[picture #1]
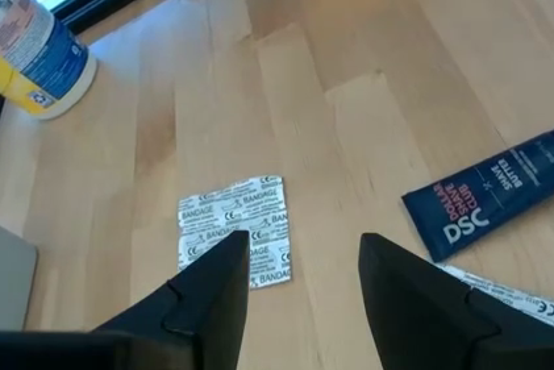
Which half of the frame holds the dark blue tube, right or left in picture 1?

right

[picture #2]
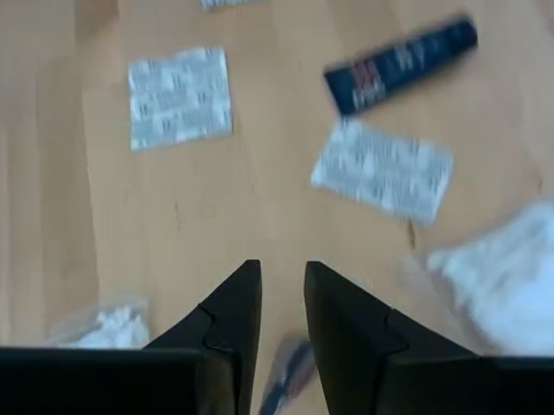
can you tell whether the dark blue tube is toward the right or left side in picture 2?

right

